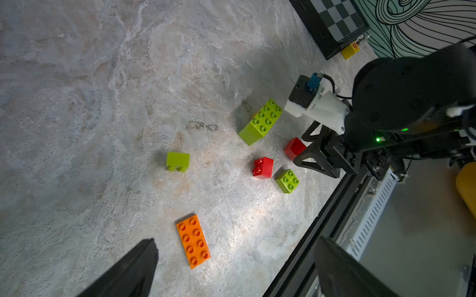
Prompt: In the photo, do the fingertips sit to the right or to the left of the small lime brick seen at (286, 181)?
Response: left

Prompt: Horizontally in the image, is the orange brick seen at (195, 246) on the left or the right of the small lime brick seen at (286, 181)?
Response: left

Prompt: Would moving right or moving left take the gripper away from the small red studded plastic brick seen at (263, 164)?
Response: left

Prompt: In the image, going from the orange brick seen at (195, 246) to the small lime brick seen at (286, 181), is the direction up or down?
Response: up

